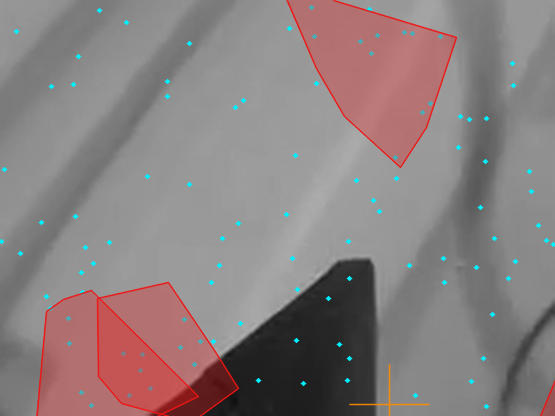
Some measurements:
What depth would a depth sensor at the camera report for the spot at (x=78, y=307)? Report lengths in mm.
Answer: 281 mm
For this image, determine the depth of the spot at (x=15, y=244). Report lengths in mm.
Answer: 296 mm
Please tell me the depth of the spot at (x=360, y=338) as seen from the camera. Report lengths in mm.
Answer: 88 mm
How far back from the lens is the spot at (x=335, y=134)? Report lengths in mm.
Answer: 300 mm
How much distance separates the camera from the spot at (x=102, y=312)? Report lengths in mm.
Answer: 278 mm
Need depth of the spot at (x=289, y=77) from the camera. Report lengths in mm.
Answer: 317 mm
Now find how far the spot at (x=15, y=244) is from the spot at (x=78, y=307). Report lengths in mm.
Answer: 33 mm
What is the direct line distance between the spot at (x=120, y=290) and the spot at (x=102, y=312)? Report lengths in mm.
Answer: 8 mm
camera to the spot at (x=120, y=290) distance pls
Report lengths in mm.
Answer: 282 mm
